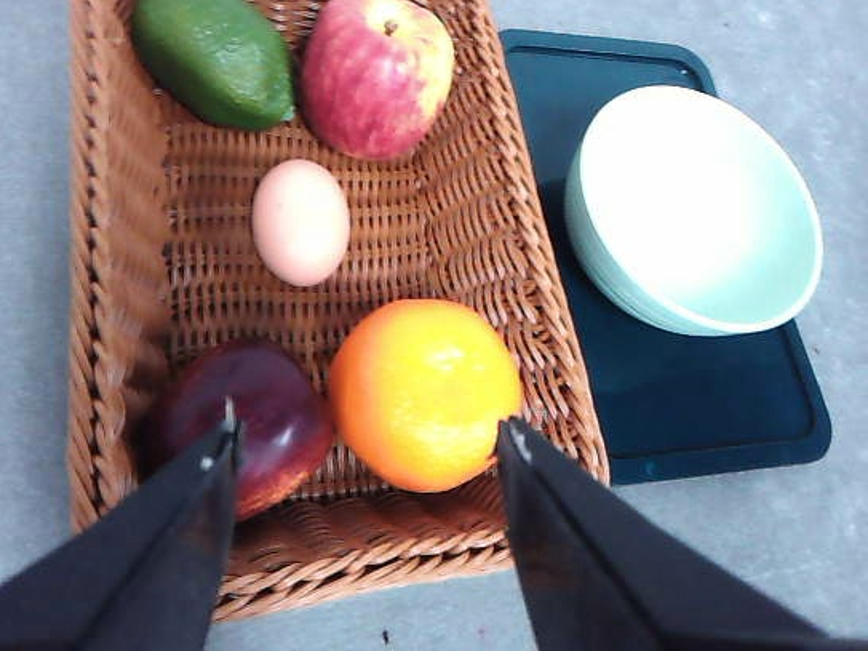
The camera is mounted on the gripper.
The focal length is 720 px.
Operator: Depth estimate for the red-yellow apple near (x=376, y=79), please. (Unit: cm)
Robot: ~31.8 cm
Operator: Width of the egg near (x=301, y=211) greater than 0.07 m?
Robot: no
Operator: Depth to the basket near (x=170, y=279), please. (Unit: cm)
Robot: ~32.6 cm
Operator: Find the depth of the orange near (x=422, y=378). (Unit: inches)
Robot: ~10.9 in
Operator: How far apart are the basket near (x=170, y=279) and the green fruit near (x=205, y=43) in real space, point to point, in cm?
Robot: ~10.4 cm
